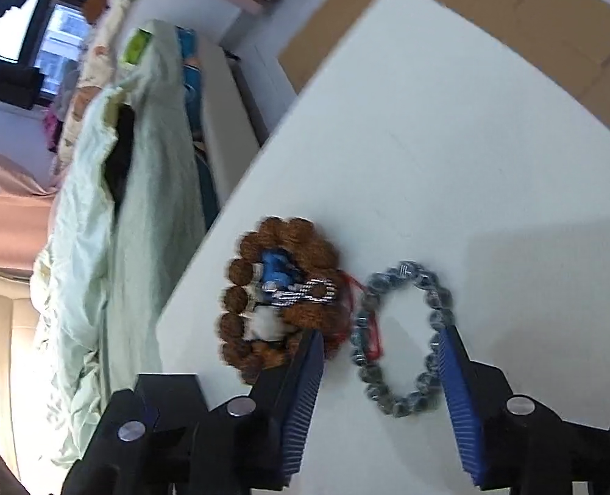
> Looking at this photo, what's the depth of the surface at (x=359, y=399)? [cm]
18.6 centimetres
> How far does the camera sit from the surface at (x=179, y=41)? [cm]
121.2 centimetres
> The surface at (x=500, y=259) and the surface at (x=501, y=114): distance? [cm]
6.5 centimetres
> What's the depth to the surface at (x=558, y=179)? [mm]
118 millimetres
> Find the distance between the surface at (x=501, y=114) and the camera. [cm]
14.1 centimetres
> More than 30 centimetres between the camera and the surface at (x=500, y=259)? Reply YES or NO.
NO
